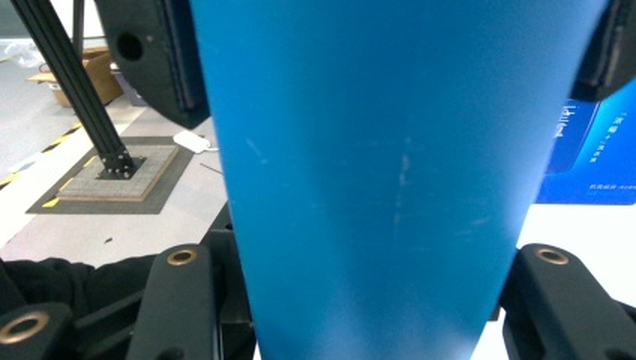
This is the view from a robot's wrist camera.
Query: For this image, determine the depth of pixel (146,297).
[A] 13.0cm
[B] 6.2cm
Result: B
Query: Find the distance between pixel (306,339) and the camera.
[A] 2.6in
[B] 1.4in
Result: A
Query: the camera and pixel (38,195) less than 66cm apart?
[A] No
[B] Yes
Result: A
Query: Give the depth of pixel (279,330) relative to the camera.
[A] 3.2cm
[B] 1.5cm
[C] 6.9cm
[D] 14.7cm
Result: C
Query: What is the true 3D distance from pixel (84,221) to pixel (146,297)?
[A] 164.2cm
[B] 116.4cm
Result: A
